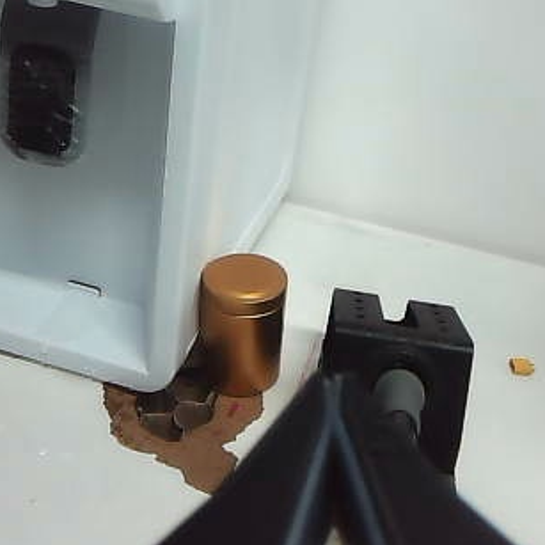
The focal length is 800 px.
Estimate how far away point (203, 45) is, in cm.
34.4
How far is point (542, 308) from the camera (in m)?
0.567
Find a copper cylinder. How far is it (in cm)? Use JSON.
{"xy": [242, 284], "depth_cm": 42.3}
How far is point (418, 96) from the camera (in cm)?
59.2
